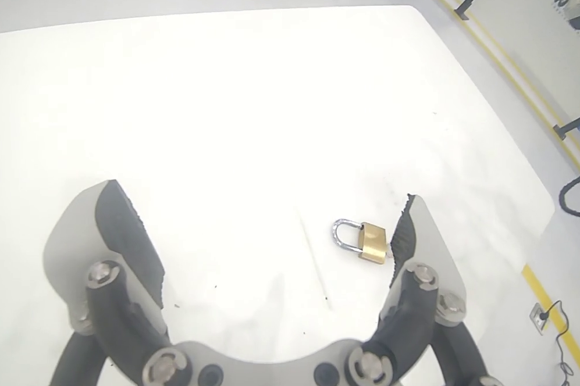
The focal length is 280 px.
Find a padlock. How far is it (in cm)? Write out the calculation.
Position in the image: (372, 247)
Endpoints: (355, 252), (365, 222)
Span in the image = √((365 − 355)² + (252 − 222)²) = 32 px
Actual span ≈ 4.1 cm
Distance from the camera = focal length × actual span ÷ span in the image = 280 × 4.1 ÷ 32 = 35.9 cm
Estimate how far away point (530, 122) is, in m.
2.283
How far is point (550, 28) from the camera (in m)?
2.140
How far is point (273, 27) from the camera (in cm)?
44.0
